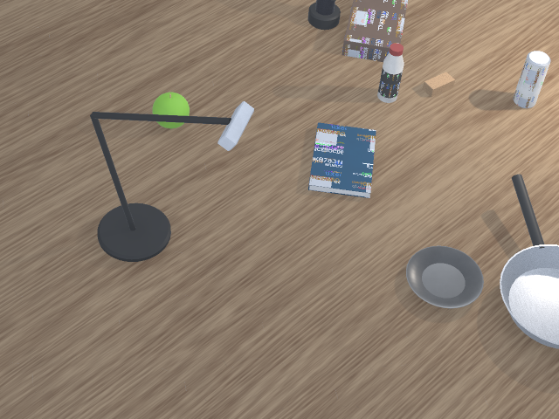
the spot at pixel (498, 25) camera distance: 7.9ft
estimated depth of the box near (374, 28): 7.5ft
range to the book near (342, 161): 6.7ft
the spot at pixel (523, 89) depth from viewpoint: 7.1ft
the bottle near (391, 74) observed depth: 7.0ft
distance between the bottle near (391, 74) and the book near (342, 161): 0.8ft
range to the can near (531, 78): 7.0ft
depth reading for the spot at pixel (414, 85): 7.3ft
